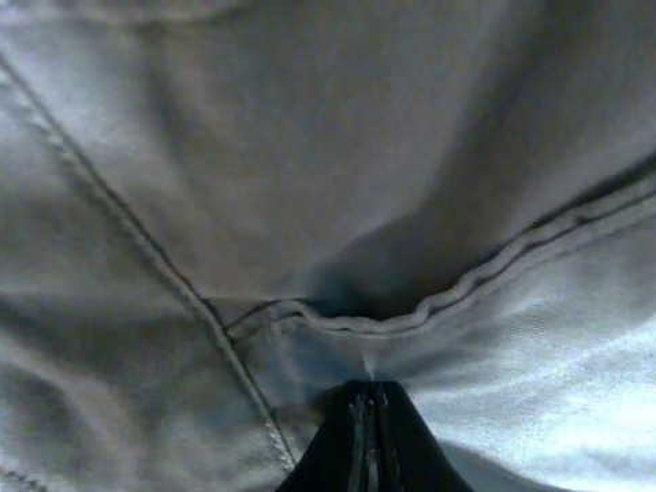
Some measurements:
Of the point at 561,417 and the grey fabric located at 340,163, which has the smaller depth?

The grey fabric located at 340,163.

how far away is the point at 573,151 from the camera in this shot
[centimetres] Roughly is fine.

About 7 centimetres.

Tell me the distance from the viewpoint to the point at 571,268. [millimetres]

About 83 millimetres.

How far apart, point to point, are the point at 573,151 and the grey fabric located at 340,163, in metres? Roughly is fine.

About 0.04 metres.

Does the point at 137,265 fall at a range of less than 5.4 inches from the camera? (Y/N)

Y.

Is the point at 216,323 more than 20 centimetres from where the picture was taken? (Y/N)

N.

